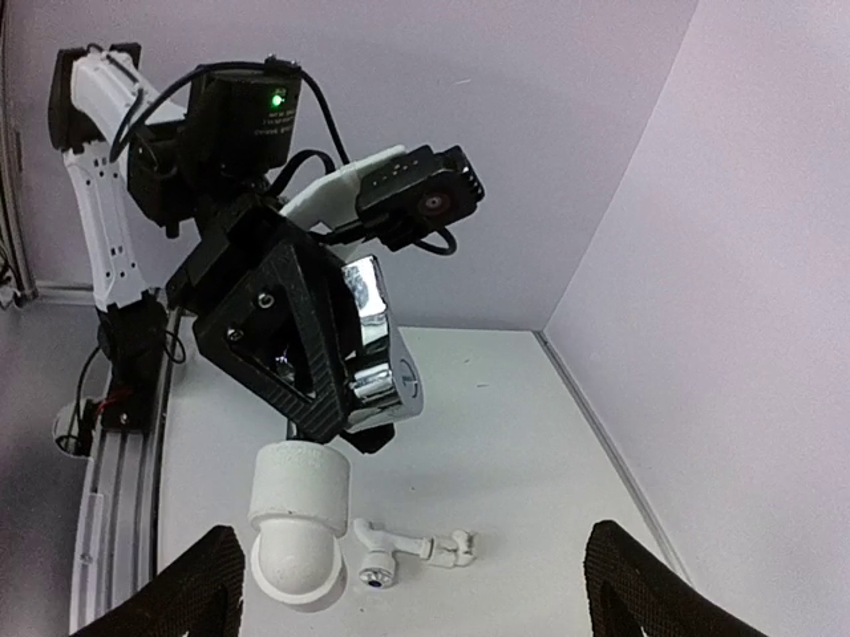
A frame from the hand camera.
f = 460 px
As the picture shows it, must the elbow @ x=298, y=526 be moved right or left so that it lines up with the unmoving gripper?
right

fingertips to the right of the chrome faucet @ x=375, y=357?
yes

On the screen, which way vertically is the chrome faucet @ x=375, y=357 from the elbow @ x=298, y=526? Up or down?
up

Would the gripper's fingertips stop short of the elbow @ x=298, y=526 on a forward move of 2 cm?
yes

